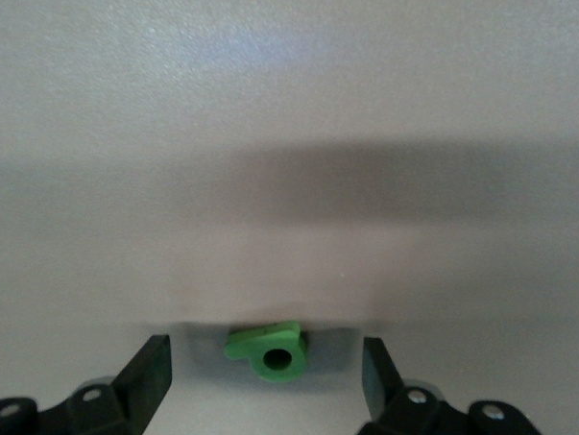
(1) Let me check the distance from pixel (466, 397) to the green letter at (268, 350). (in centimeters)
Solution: approximately 9.0cm
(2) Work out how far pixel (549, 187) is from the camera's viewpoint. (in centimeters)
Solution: approximately 13.4cm
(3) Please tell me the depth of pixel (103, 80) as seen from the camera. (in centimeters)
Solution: approximately 13.5cm
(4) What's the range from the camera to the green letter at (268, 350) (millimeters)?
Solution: approximately 153mm
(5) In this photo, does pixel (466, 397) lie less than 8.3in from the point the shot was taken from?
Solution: yes
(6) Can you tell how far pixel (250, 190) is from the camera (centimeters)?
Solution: approximately 14.2cm
